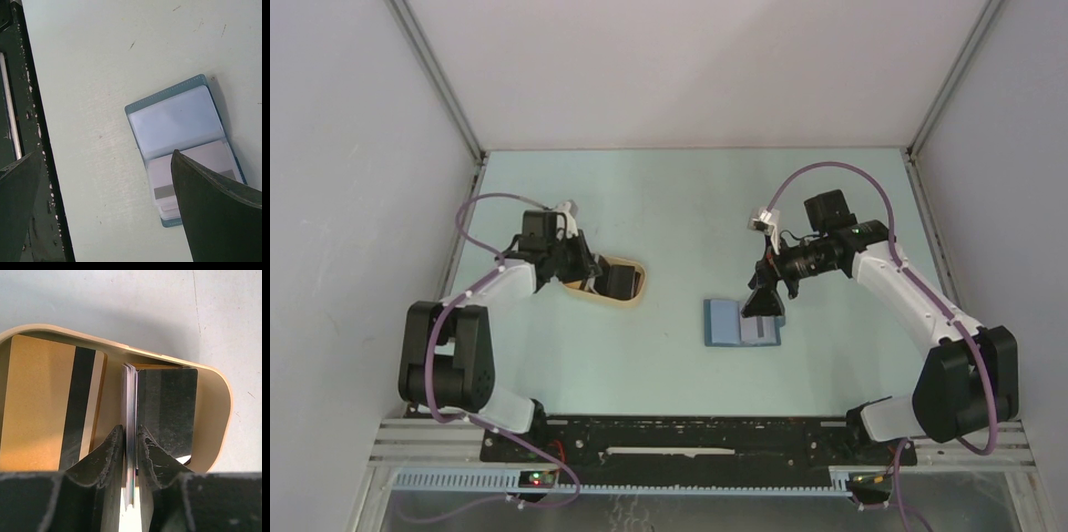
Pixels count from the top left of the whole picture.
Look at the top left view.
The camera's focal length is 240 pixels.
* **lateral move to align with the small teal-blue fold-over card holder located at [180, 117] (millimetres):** 85 to the right
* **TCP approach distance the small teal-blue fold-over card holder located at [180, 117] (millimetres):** 100
